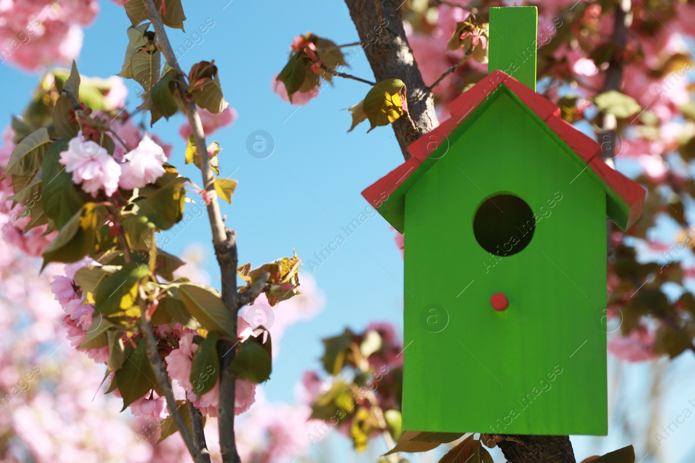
Q: Planning a pinch grasp on the twig located at [345, 75]: how wide is it?
A: About 0.1 in
Q: Quick question, how long is the red roof located at [550, 114]?
A: About 6.0 in
Q: how long is the bird house located at [504, 257]
A: About 9.0 in
